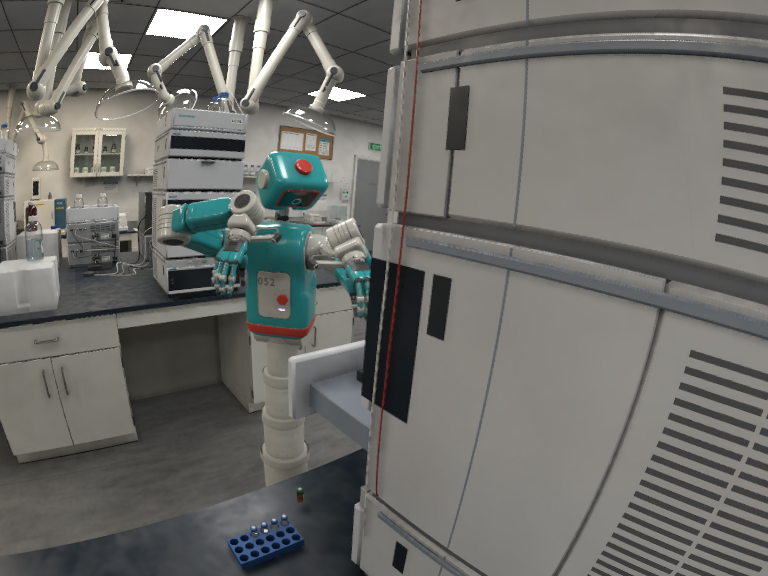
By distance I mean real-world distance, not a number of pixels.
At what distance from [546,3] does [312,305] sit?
93.9 cm

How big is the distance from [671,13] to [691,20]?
14 millimetres

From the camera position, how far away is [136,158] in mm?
4512

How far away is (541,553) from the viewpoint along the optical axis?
26.7cm

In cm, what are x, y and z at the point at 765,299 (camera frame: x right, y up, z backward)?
(21.9, -0.7, -15.0)

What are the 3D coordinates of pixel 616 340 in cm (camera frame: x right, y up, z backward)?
(15.0, -3.4, -22.2)

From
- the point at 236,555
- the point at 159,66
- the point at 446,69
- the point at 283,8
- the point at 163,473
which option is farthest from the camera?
the point at 283,8

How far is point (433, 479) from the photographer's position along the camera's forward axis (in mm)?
357

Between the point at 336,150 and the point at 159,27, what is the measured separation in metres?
4.485

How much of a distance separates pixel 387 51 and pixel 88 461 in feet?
12.793

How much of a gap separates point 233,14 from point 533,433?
3.314m

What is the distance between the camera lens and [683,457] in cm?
18.6

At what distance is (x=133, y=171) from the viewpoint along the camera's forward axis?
4.532m

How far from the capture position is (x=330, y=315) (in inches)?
95.79

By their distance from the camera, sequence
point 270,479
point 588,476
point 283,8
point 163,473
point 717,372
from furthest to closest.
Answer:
1. point 283,8
2. point 163,473
3. point 270,479
4. point 588,476
5. point 717,372

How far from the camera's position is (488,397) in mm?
303

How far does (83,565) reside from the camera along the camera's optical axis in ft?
1.233

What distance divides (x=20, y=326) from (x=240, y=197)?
1459mm

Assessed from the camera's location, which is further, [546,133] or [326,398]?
[326,398]

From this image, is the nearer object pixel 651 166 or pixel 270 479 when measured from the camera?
pixel 651 166

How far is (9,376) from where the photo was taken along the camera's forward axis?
118.8 cm

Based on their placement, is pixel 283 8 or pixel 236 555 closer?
pixel 236 555

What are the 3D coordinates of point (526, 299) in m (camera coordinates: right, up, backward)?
(0.103, -0.008, -0.271)
